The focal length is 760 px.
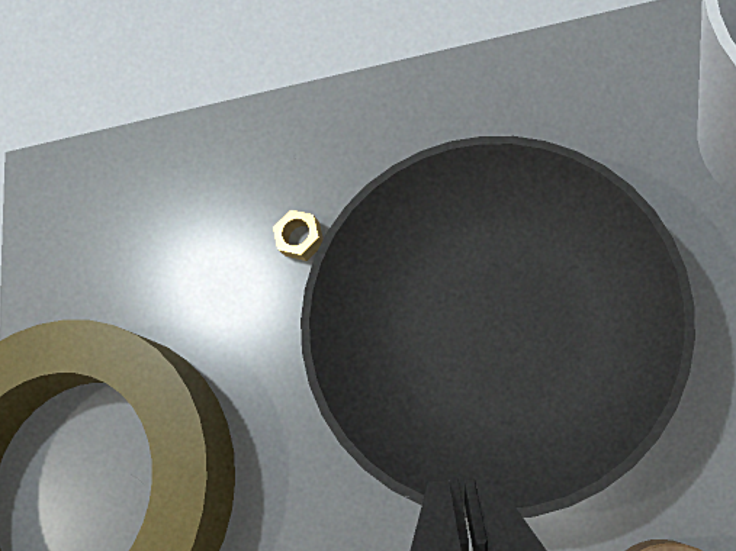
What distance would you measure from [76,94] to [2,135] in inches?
1.47

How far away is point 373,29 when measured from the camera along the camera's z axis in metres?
0.312

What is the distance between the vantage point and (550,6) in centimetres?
29.7

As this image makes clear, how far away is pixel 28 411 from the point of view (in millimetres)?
295

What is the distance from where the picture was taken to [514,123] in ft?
0.939

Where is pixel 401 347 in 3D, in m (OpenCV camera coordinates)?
(0.012, 0.025, 0.268)

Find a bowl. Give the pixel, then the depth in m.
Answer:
[498, 324], 0.263 m

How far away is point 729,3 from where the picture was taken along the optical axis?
226 millimetres

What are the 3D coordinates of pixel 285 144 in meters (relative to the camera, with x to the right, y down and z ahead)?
(-0.033, -0.053, 0.306)

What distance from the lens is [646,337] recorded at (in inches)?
9.49

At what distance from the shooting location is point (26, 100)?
34.2 centimetres

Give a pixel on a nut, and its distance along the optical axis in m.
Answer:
(289, 226), 0.291 m

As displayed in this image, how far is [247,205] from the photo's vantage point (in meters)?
0.302
